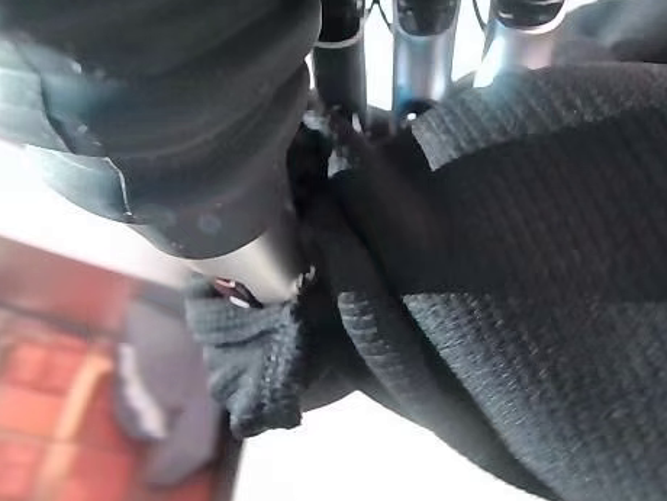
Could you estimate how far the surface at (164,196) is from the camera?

Roughly 6.3 centimeters.

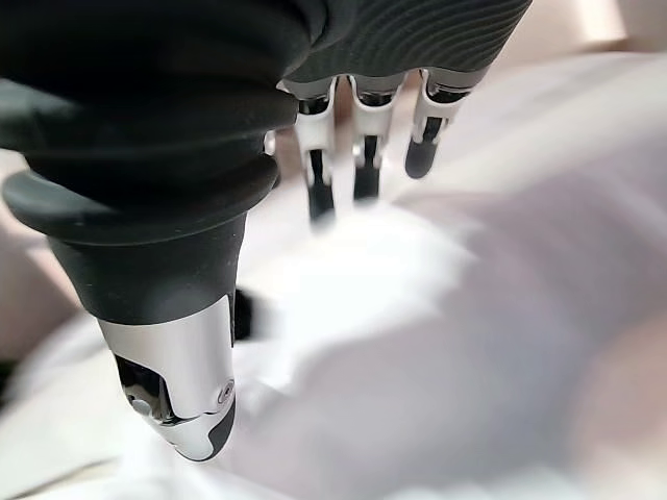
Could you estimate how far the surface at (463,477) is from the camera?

Roughly 19.0 centimeters.

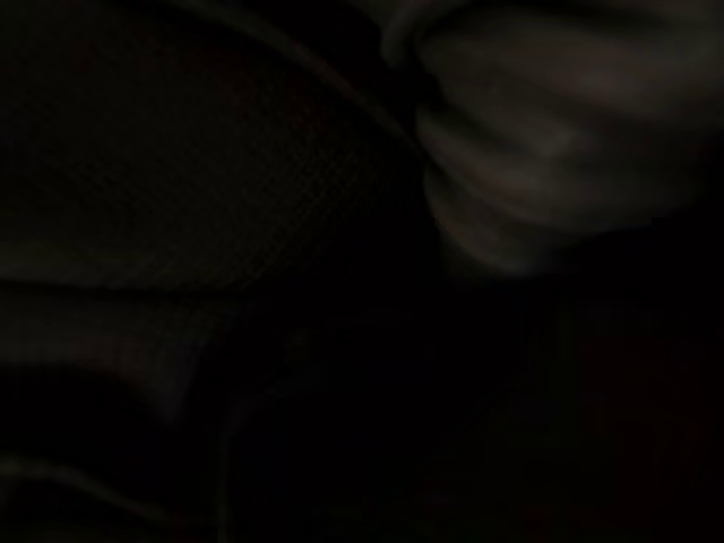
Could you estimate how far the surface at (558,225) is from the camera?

Roughly 6.5 centimeters.

